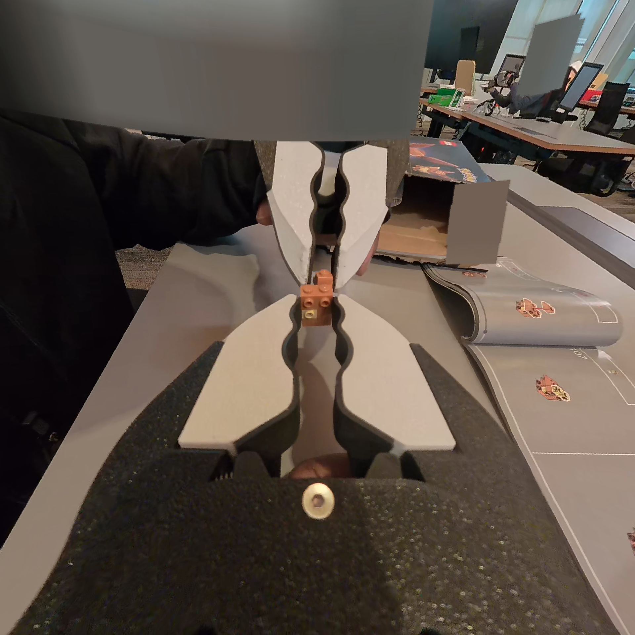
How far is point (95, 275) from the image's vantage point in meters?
0.24

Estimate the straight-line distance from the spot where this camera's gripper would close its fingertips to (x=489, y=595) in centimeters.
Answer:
11.9

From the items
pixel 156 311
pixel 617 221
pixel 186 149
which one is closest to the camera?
pixel 156 311

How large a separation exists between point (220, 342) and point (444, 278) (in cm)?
27.1

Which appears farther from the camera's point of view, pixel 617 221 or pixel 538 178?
pixel 538 178

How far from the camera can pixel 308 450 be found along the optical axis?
6.80 inches

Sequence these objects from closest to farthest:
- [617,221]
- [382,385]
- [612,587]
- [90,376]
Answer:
[382,385] → [612,587] → [90,376] → [617,221]

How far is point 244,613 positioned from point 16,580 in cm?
17.5

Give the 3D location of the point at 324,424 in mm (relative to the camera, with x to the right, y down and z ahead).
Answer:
(5, 74, 186)

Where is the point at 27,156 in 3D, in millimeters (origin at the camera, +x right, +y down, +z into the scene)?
(-212, -118, 196)

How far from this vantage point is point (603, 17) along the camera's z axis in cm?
464.1

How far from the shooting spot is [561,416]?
0.642 feet

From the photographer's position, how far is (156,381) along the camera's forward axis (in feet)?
0.66

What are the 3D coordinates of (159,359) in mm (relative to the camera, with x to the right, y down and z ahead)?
(-126, 34, 214)

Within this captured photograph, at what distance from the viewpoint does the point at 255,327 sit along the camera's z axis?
0.331 ft

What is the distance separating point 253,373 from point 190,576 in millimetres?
47

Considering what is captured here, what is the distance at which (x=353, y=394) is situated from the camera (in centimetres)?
7.6

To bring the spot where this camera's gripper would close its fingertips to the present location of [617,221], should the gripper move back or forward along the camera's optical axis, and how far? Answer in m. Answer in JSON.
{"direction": "forward", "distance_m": 0.339}

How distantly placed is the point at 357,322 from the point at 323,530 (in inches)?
2.77

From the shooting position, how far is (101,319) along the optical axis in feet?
0.78

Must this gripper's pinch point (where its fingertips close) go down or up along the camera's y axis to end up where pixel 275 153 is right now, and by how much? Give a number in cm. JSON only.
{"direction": "up", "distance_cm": 8.2}

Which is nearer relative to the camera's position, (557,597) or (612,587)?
(557,597)

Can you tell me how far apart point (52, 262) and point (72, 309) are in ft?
0.12

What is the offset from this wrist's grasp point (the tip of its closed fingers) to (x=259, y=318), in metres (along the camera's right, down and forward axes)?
(-0.023, 0.010, -0.038)

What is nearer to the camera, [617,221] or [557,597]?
[557,597]

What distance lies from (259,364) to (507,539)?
0.224 feet

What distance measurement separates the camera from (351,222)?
0.467 ft
